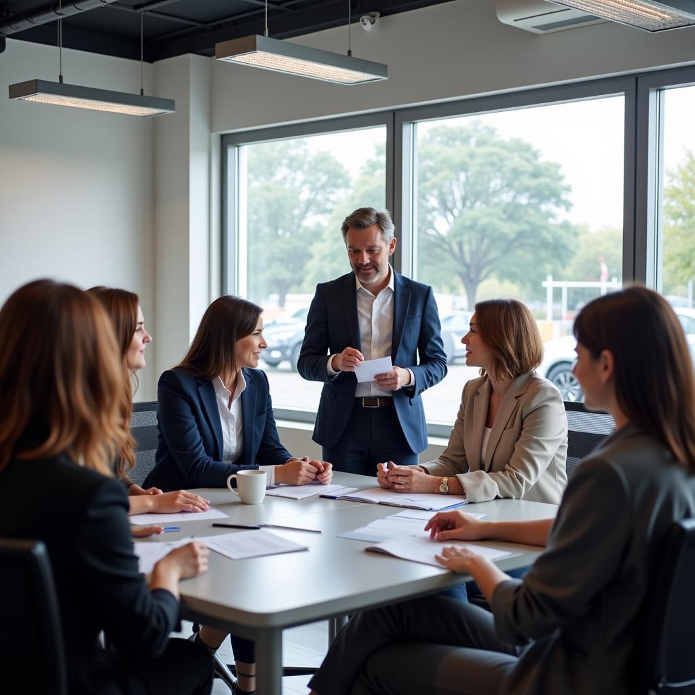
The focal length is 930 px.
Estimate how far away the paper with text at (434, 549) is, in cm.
211.3
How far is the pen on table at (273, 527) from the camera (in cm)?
236.1
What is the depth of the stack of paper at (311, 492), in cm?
285.2
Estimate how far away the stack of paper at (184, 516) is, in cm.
244.7
